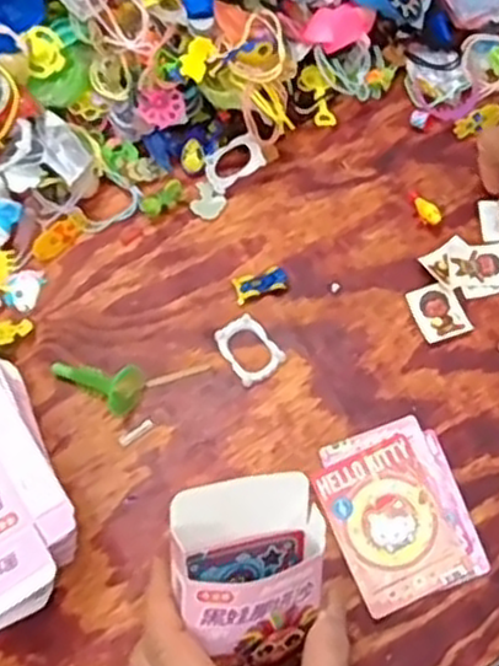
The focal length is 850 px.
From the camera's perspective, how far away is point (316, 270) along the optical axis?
0.56 meters

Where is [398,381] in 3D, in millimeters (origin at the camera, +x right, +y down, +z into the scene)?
(94, 30, 524)

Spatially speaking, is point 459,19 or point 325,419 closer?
point 325,419

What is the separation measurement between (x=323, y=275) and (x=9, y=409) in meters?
0.21

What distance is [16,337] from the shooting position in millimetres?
561

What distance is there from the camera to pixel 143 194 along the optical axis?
0.60 m

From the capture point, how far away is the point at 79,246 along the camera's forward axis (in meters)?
0.59

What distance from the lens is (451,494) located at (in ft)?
1.60

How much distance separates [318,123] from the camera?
611 millimetres

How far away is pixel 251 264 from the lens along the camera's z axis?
0.57 meters

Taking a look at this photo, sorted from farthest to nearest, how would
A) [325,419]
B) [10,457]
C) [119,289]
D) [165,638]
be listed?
[119,289], [325,419], [10,457], [165,638]

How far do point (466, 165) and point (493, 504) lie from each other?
245 mm

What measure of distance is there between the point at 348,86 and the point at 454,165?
3.88 inches

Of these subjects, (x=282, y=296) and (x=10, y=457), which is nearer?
(x=10, y=457)

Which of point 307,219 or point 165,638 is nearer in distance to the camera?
point 165,638

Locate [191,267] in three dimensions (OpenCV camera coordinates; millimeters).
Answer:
(-37, -45, 577)

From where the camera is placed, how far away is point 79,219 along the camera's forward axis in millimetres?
600

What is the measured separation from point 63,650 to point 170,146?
0.33 metres

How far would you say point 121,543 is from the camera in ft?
1.66

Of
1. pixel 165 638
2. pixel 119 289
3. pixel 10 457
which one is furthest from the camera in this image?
pixel 119 289

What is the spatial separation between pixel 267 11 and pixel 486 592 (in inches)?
15.87

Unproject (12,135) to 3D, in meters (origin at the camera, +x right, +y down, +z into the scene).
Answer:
(-0.155, -0.133, 0.580)

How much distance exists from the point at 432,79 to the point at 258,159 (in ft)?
0.50
